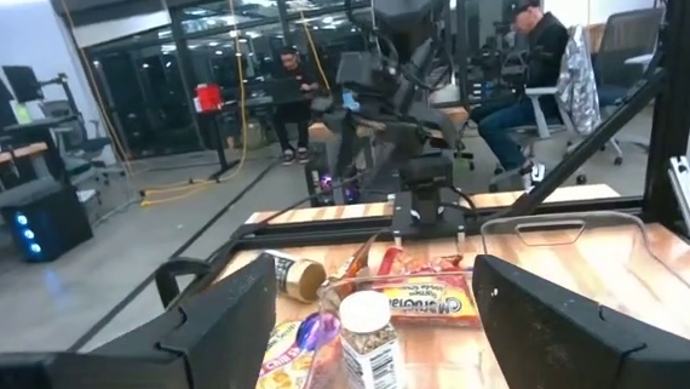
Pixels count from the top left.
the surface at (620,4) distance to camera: 3.46 m
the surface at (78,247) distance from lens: 3.34 m
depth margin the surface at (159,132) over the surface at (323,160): 2.34 m
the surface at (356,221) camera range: 0.77 m
